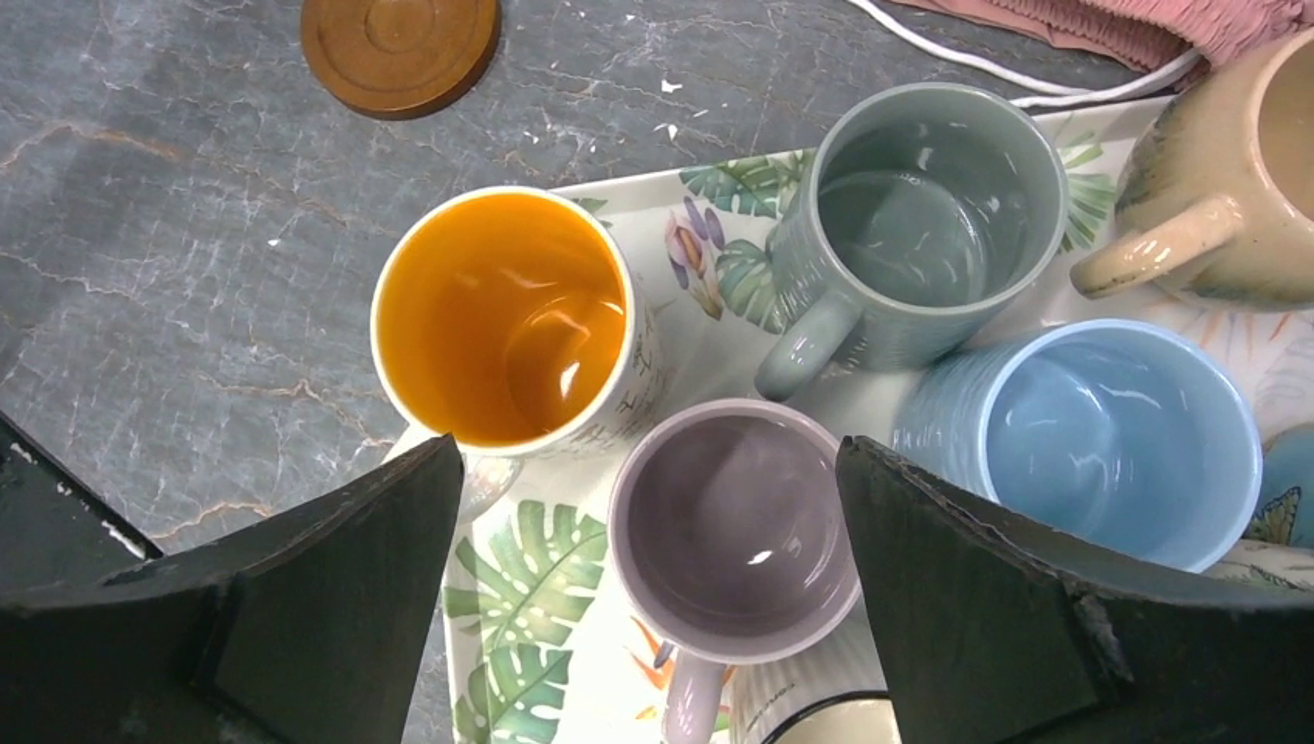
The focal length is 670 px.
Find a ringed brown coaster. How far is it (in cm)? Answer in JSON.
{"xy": [399, 53], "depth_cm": 35.9}
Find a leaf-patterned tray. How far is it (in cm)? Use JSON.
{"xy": [558, 681], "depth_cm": 31.2}
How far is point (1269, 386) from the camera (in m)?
0.301
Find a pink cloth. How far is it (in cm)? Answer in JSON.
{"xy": [1138, 31], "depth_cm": 31.1}
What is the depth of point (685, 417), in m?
0.237
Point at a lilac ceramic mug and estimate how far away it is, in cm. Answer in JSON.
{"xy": [732, 557], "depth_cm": 30.8}
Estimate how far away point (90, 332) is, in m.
0.361
